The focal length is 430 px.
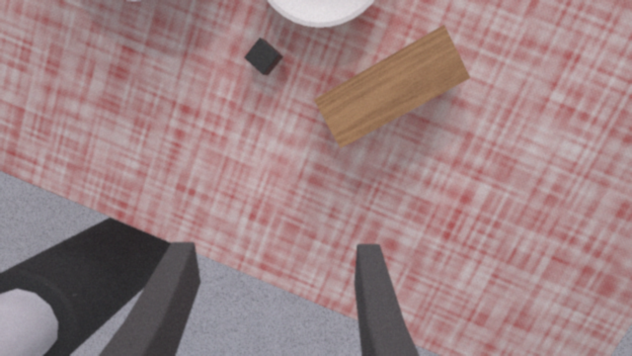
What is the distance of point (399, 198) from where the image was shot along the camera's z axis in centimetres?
31.7

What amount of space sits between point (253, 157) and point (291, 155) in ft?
0.096

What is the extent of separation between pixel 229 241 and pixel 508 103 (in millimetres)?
228

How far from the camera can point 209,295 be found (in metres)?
1.143

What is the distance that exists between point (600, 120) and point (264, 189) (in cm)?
23.9

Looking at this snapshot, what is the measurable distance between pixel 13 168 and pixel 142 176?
0.360ft

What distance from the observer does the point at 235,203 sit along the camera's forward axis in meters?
0.333

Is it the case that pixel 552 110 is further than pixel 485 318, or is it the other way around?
pixel 485 318

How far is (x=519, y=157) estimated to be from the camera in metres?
0.302

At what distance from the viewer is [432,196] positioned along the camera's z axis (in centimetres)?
31.4

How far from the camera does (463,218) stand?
1.033ft

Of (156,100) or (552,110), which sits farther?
(156,100)

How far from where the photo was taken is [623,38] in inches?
10.99

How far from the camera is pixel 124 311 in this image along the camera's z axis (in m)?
1.183

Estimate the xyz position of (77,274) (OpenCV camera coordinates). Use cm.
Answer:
(-20.5, 8.3, 37.0)

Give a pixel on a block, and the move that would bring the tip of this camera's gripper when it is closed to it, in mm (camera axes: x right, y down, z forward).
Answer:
(392, 87), offset (58, -79, 152)

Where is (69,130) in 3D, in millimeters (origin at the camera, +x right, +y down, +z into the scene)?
(-192, -37, 336)

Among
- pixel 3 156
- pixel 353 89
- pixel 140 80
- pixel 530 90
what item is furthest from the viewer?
pixel 3 156
